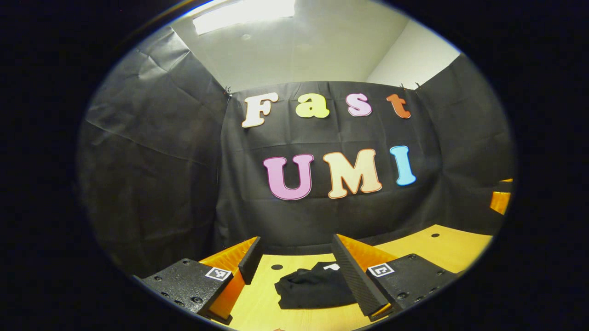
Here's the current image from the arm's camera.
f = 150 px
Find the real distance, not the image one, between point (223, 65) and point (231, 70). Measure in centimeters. 16.7 cm
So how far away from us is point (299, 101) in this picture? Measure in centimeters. 91.6 cm
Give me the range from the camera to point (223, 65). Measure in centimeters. 133.1 cm
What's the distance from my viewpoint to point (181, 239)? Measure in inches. 15.6 in
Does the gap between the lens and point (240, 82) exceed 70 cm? Yes
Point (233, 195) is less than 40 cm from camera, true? No
